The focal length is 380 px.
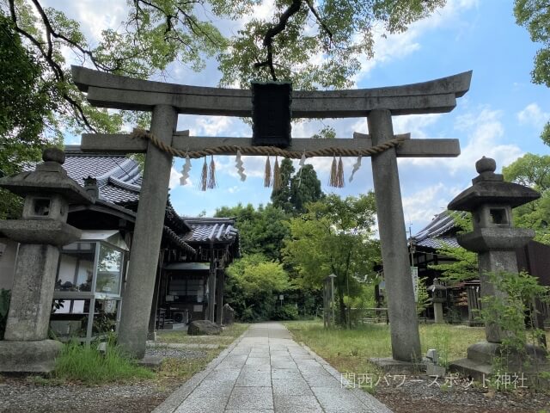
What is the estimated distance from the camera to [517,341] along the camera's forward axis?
4199mm

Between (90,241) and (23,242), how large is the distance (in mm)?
1847

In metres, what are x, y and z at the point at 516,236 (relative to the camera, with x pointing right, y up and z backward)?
(3.25, -0.40, -5.05)

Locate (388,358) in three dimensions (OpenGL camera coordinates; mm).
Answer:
(1754, -2336, -5789)

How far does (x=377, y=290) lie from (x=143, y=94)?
2312 centimetres

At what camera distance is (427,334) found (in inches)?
421

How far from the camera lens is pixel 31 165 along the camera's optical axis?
1012cm

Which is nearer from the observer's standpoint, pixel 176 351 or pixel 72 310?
pixel 72 310

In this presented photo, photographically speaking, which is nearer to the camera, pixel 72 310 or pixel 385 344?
pixel 72 310

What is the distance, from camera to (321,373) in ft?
17.3

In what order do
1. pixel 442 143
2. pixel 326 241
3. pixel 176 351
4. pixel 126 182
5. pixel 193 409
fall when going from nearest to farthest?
pixel 193 409 → pixel 442 143 → pixel 176 351 → pixel 126 182 → pixel 326 241

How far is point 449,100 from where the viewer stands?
603cm

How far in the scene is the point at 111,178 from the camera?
1131 cm

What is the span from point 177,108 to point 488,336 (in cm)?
570

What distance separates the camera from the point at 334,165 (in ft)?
20.4

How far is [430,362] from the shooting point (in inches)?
207

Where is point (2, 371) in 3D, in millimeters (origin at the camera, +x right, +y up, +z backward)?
(-3272, -1974, -4508)

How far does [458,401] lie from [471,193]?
268cm

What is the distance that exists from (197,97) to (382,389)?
500 centimetres

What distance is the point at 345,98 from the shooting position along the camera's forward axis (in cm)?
627

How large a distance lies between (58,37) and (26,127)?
3.74 meters

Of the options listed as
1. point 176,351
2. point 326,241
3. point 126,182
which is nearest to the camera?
point 176,351

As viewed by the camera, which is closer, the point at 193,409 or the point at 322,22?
the point at 193,409
